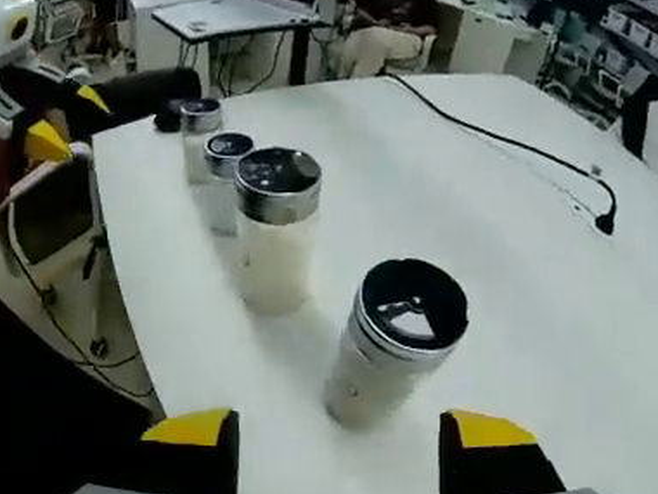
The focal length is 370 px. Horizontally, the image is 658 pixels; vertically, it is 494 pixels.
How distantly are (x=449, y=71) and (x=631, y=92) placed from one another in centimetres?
216.2

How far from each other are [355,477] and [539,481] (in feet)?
0.60

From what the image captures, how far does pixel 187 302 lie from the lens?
0.28 m

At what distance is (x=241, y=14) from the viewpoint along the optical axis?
0.60 metres

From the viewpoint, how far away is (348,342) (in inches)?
6.94

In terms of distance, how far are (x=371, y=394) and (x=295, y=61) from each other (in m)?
0.85

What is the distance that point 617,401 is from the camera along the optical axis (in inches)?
9.81

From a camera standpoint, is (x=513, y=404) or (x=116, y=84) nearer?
(x=513, y=404)

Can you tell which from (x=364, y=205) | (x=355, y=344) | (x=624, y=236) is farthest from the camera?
(x=624, y=236)

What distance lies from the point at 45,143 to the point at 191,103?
0.556 ft

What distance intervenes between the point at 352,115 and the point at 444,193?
8.59 inches

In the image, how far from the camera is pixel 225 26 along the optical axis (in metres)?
0.53

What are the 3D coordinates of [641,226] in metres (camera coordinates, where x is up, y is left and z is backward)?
(0.040, -0.567, -0.482)

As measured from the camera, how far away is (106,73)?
2.48 metres

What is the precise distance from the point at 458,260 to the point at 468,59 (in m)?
3.45

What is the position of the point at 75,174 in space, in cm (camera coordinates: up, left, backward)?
(16.0, 55.4, -64.5)

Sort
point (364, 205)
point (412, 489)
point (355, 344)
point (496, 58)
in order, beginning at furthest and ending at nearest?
point (496, 58) → point (364, 205) → point (412, 489) → point (355, 344)

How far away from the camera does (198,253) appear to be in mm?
323

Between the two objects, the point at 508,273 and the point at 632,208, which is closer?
the point at 508,273

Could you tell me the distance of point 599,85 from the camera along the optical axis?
3058 millimetres

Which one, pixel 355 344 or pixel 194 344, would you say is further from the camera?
pixel 194 344

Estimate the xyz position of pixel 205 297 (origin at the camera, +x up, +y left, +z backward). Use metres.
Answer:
(-0.042, 0.104, -0.291)

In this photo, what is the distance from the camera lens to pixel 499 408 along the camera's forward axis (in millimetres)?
247
